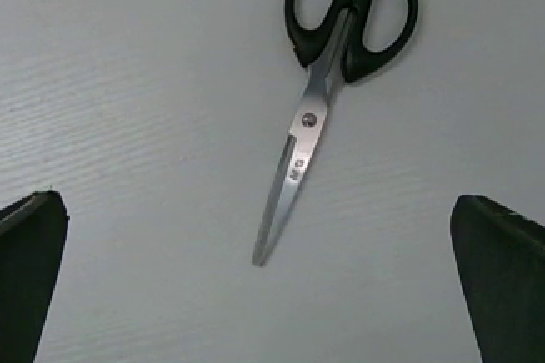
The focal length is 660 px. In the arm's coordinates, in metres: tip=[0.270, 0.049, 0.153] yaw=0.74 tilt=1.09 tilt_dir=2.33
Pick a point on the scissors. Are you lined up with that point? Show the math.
Scissors: pixel (324, 45)
Going straight down, the gripper lands at: (274, 241)
Offset right in the image ≈ 0.024 m
Offset up in the image ≈ 0.093 m
Image right, in the arm's axes = (cos(yaw), sin(yaw)) = (cos(0.74), sin(0.74)) = (0.738, 0.674)
Image up, in the arm's axes = (-sin(yaw), cos(yaw)) = (-0.674, 0.738)
Move = offset right × image right + offset up × image up = 0.024 × (0.738, 0.674) + 0.093 × (-0.674, 0.738) = (-0.045, 0.085) m
Goal = tip + move = (0.270, 0.049) + (-0.045, 0.085) = (0.225, 0.134) m
Length of the move = √((-0.045)² + 0.085²) = 0.096 m
Lined up (within 0.02 m)? 0.096 ≥ 0.02, so no
